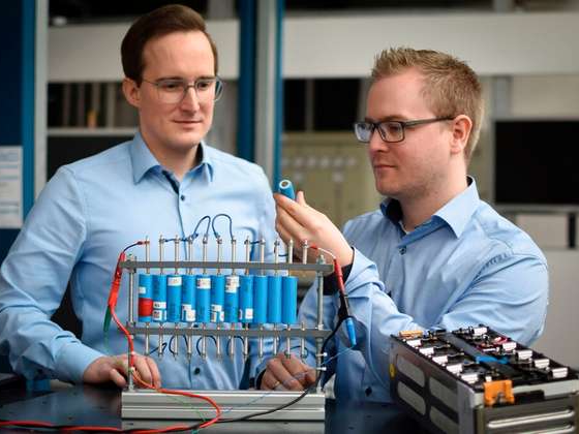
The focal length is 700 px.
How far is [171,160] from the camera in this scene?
5.68 feet

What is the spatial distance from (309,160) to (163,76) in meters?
3.49

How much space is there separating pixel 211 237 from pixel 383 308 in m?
0.52

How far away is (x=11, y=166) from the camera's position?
2.35 meters

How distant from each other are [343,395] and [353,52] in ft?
12.0

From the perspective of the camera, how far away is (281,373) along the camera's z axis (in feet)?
4.36

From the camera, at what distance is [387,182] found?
1550mm

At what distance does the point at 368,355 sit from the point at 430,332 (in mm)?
185

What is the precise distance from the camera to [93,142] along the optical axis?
156 inches

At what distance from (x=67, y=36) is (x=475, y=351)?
4.69 meters

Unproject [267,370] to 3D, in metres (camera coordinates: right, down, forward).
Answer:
(-0.04, 0.30, 1.37)

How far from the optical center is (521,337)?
1.47m

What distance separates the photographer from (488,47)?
15.3ft

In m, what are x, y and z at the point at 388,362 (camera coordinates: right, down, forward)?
(0.19, 0.28, 1.35)

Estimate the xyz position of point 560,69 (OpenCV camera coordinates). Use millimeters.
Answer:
(1754, -952, 4575)

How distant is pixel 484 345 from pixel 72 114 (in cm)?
478

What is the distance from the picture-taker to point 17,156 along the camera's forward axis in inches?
92.2

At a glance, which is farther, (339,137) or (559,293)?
(339,137)

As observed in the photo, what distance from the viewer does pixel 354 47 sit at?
4.84m

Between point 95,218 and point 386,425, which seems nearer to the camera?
point 386,425

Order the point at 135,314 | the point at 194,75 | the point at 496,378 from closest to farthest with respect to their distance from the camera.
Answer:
the point at 496,378, the point at 135,314, the point at 194,75

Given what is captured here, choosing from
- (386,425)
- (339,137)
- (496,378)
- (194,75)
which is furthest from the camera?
(339,137)
